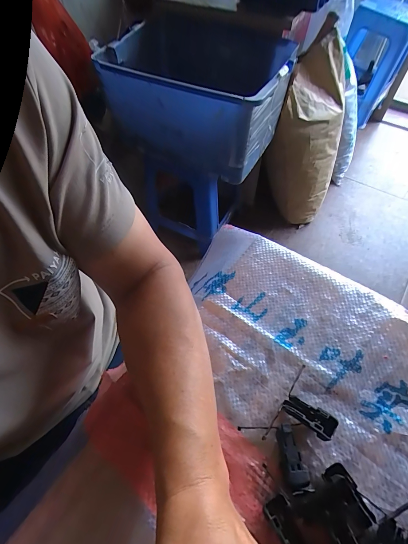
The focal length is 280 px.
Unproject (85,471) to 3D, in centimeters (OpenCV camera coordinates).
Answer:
(-10.9, 18.3, 26.0)

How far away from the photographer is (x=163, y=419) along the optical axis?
207 millimetres

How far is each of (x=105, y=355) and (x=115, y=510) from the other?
0.687 feet

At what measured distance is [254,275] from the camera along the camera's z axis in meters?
0.361

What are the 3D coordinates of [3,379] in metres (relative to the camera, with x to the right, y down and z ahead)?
(-0.183, 0.098, 0.260)

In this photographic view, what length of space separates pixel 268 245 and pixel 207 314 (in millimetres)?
131

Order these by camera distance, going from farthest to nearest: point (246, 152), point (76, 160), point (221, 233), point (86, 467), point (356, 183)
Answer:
point (356, 183), point (246, 152), point (221, 233), point (86, 467), point (76, 160)

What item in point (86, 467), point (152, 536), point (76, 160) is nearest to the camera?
point (76, 160)

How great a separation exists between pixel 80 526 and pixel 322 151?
122.6 centimetres

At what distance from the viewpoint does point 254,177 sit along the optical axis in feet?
4.218

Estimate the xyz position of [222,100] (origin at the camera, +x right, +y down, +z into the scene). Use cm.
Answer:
(4.1, -38.0, 63.0)

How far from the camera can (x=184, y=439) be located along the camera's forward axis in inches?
7.68

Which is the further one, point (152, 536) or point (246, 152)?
point (246, 152)

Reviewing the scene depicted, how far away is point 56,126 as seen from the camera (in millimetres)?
191

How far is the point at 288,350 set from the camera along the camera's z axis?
1.018 feet

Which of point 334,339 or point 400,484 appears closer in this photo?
point 400,484

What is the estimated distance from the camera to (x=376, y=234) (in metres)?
1.327

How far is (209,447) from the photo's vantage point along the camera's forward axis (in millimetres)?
202

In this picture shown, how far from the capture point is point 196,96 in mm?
654

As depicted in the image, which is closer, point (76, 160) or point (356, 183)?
point (76, 160)

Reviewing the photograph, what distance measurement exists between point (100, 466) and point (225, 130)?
0.708m

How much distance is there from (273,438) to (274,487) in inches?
1.47

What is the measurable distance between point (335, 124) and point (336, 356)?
3.380 ft
